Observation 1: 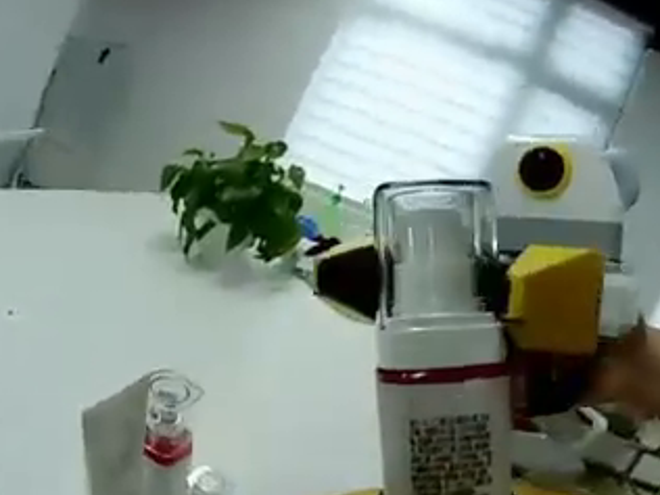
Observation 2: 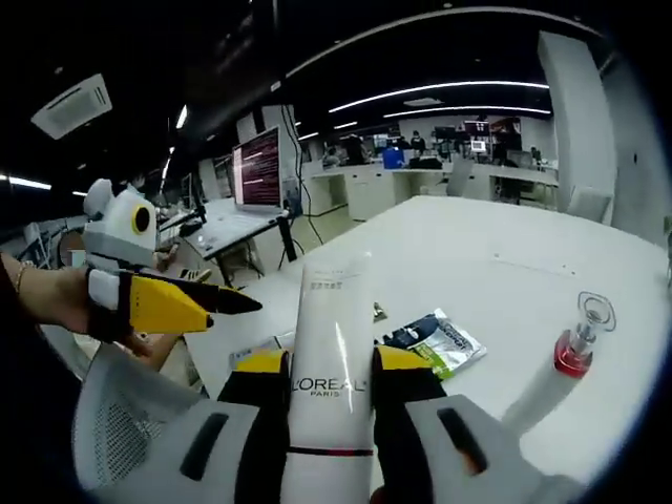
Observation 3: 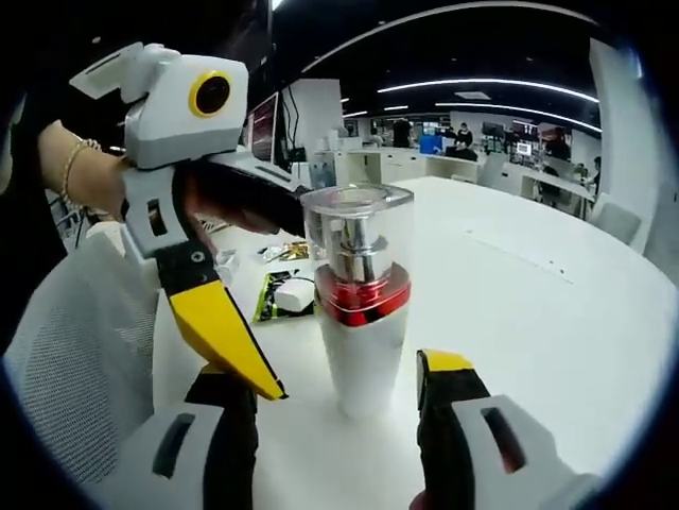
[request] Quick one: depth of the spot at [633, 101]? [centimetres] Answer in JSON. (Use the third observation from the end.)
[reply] {"answer_cm": 201.6}
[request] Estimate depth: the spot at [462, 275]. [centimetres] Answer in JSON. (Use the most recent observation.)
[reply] {"answer_cm": 29.9}
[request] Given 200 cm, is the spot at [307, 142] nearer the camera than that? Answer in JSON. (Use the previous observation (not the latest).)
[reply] {"answer": false}
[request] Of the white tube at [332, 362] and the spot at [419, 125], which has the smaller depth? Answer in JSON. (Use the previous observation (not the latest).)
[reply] {"answer": "white tube at [332, 362]"}
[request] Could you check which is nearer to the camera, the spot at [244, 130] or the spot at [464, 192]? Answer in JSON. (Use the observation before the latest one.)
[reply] {"answer": "spot at [464, 192]"}
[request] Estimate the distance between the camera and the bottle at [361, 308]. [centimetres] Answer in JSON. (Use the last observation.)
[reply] {"answer_cm": 8.7}
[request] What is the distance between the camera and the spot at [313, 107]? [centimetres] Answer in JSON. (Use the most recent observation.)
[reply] {"answer_cm": 414.9}
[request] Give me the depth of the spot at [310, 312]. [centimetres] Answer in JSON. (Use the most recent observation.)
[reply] {"answer_cm": 26.3}
